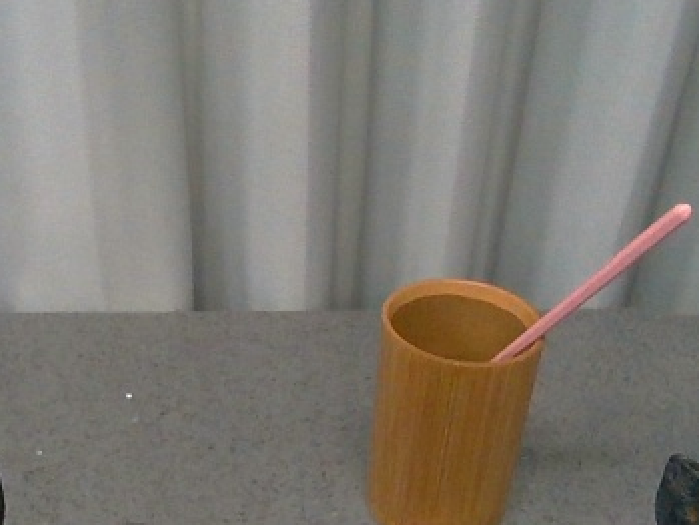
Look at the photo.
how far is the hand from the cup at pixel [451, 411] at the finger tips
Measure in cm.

30.2

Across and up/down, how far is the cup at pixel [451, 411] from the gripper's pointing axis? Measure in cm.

right by 8.9; down by 17.2

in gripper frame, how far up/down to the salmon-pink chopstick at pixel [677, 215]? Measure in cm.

down by 6.4

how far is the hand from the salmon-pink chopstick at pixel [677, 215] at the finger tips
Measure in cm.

28.4

